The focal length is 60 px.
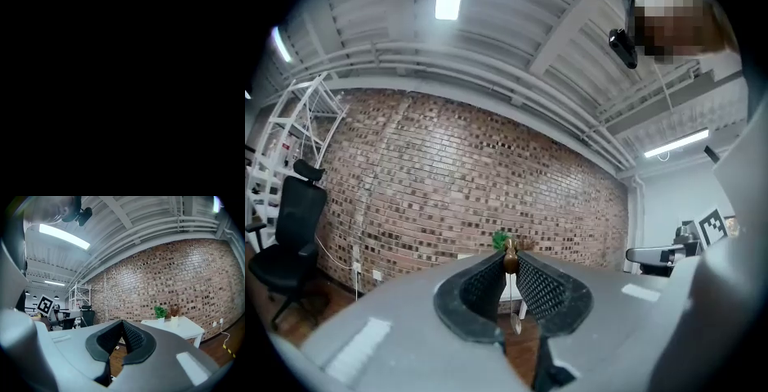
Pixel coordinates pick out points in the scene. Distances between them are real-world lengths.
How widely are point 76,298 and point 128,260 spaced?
1980 mm

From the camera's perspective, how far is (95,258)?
5.956 ft

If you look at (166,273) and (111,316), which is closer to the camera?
(166,273)

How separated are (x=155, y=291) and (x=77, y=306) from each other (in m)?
2.315

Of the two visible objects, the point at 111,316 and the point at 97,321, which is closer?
the point at 111,316

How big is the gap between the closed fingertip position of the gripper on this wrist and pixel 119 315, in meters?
1.370

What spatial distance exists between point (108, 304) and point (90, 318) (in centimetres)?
65.2

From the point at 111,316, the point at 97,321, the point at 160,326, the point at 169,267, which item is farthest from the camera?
the point at 97,321

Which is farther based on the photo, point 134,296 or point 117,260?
point 117,260

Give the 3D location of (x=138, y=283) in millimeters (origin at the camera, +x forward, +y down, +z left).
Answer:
(1212, -196, -344)

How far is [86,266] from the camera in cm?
187.6

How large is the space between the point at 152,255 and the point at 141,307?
1186 mm

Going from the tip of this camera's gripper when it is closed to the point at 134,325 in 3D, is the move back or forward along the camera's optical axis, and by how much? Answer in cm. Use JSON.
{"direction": "back", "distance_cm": 1.9}

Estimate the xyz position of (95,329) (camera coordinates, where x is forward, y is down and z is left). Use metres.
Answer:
(0.068, 0.052, 0.038)

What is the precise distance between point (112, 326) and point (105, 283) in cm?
178.3

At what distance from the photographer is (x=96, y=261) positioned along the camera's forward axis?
1626mm

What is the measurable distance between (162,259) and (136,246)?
0.806m

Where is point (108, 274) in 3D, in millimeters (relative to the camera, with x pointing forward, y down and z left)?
(1730, -555, 437)

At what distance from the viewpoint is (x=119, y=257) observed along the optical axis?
1591 mm

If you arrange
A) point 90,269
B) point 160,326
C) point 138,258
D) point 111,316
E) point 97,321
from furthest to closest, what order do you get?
point 90,269, point 97,321, point 111,316, point 138,258, point 160,326

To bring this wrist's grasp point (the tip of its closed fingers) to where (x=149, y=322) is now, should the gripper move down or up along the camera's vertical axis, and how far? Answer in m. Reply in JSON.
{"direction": "down", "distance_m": 0.470}

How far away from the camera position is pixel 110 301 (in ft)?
5.152

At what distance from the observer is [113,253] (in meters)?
1.408

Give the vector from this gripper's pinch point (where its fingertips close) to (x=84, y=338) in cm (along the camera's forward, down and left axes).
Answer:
(-6.0, -0.3, 3.4)

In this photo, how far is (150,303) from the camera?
104.8 centimetres

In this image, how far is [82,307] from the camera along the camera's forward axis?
1.509 m

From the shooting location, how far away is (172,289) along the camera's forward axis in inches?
33.66
